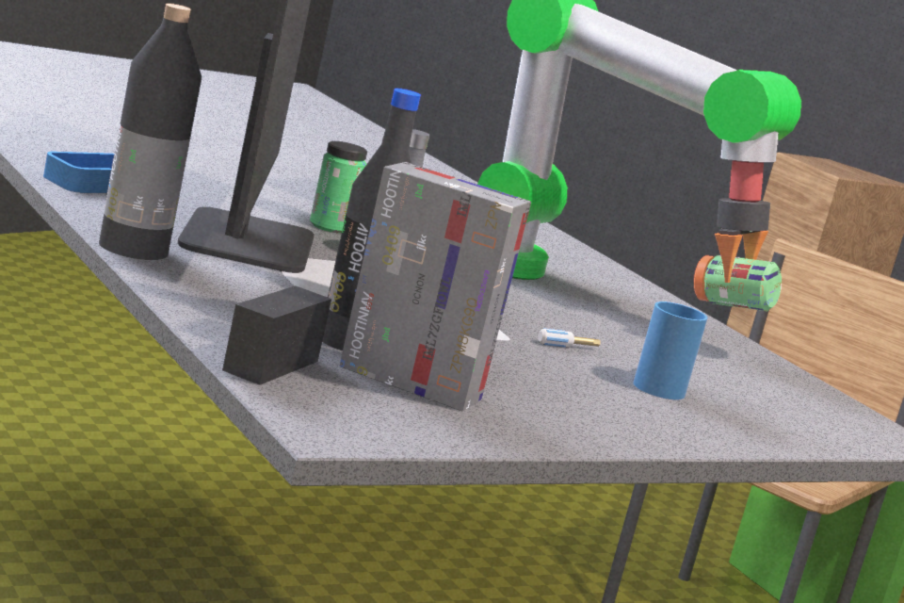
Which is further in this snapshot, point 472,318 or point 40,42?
point 40,42

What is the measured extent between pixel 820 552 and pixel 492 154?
243.7 cm

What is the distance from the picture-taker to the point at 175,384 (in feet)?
14.174

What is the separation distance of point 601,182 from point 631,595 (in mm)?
2152

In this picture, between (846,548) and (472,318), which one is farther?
(846,548)

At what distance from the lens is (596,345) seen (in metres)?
2.096

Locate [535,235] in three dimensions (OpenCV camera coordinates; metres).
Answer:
(0.123, -0.098, 2.387)

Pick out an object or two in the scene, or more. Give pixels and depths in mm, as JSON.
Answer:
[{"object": "jar", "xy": [336, 184], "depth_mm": 2348}, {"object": "screwdriver", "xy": [563, 338], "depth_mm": 2069}]

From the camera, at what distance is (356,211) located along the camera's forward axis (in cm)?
182.4

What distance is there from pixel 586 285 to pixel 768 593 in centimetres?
174.0

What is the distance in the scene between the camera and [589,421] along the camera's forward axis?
1821 mm

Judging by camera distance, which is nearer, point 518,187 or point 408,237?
point 408,237

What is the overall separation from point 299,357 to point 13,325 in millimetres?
2906

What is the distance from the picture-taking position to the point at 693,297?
5400 millimetres

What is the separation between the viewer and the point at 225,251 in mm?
2105

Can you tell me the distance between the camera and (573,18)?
7.455ft

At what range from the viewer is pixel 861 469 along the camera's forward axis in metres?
1.923

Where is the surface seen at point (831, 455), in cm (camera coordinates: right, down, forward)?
(44.7, 18.1, 190.8)
